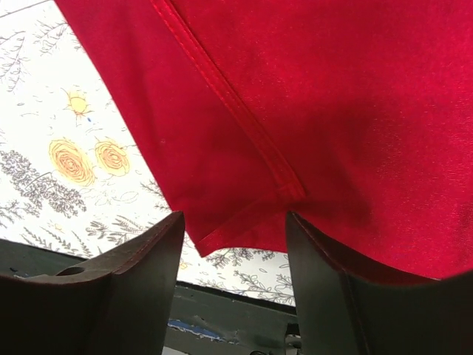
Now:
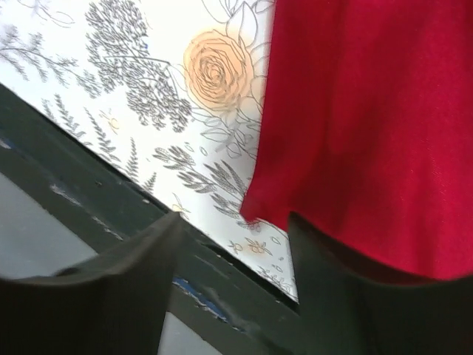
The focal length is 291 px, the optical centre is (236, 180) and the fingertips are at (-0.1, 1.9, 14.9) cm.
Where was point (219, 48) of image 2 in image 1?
[61, 148]
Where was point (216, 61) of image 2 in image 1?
[66, 157]
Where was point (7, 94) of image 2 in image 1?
[6, 243]
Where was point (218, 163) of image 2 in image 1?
[116, 218]
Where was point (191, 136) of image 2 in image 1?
[92, 209]
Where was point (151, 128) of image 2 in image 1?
[73, 217]
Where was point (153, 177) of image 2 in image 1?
[99, 250]
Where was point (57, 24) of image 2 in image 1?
out of view
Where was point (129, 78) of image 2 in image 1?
[43, 193]
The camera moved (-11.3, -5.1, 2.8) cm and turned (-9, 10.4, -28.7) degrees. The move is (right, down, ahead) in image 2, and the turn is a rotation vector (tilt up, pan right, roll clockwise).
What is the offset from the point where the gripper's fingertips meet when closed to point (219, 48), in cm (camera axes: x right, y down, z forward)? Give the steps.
In image 1: (61, 148)
Lens distortion: small
Without the rotation = (61, 148) rotated by (9, -10.4, 28.7) degrees = (27, -18)
Disparity in x = 27 - 219 = -192 px
Pixels from centre = 27 - 236 = -209 px
Depth = (focal length × move right - pixels from centre × move ahead) / disparity = (291 × (-11.3) - (-209) × 2.8) / (-192) = (-3288.3 - (-585.2)) / (-192) = -2703.1 / (-192) = 14.1 cm
Right of the camera = (x - centre x) × depth / focal length = (219 - 236) × 14.1 / 291 = -0.8 cm
Down from the camera = (y - centre y) × depth / focal length = (48 - 180) × 14.1 / 291 = -6.4 cm
Offset = (right, down, depth) - fingertips = (-0.8, -6.4, 14.1) - (-0.1, 1.9, 14.9) = (-0.7, -8.3, -0.8) cm
Would the fingertips close on that exact spot? no
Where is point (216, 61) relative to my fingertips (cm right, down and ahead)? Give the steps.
In image 1: (66, 157)
Lens distortion: small
Without the rotation = (66, 157) rotated by (9, -10.4, 28.7) degrees = (29, -4)
Disparity in x = 29 - 216 = -187 px
Pixels from centre = 29 - 236 = -207 px
Depth = (focal length × move right - pixels from centre × move ahead) / disparity = (291 × (-11.3) - (-207) × 2.8) / (-187) = (-3288.3 - (-579.6)) / (-187) = -2708.7 / (-187) = 14.5 cm
Right of the camera = (x - centre x) × depth / focal length = (216 - 236) × 14.5 / 291 = -1.0 cm
Down from the camera = (y - centre y) × depth / focal length = (61 - 180) × 14.5 / 291 = -5.9 cm
Offset = (right, down, depth) - fingertips = (-1.0, -5.9, 14.5) - (-0.1, 1.9, 14.9) = (-0.9, -7.8, -0.4) cm
Would the fingertips close on that exact spot? no
